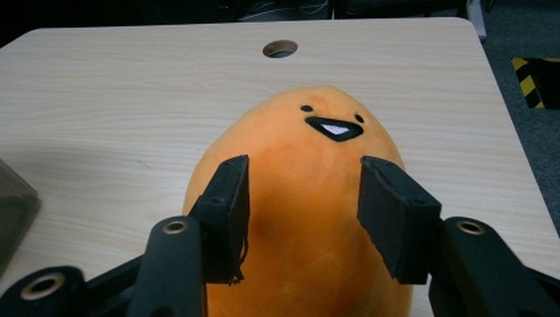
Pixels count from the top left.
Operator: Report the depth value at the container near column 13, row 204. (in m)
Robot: 0.26
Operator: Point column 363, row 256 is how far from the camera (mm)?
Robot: 99
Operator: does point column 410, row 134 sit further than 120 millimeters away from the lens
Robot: Yes.
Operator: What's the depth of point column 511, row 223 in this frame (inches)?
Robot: 8
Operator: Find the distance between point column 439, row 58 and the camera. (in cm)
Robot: 34
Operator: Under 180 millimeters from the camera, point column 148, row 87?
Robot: No.
